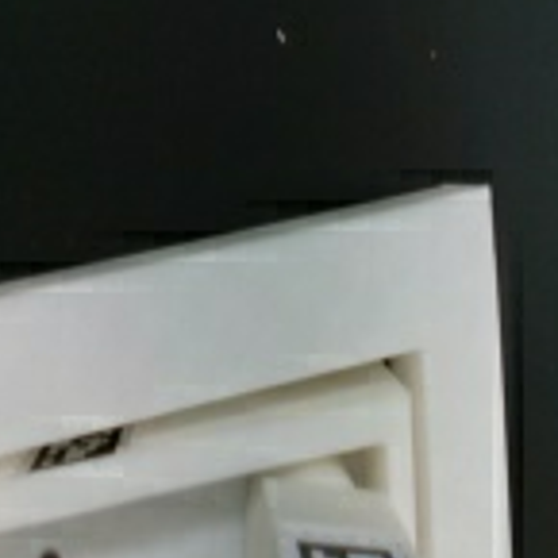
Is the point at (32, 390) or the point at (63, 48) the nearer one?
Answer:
The point at (32, 390)
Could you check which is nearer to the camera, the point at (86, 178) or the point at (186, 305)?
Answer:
The point at (186, 305)
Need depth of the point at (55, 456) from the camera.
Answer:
0.140 meters
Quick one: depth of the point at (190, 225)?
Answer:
0.162 meters
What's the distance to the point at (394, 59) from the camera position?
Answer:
0.167 meters
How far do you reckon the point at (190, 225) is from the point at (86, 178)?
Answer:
0.027 meters
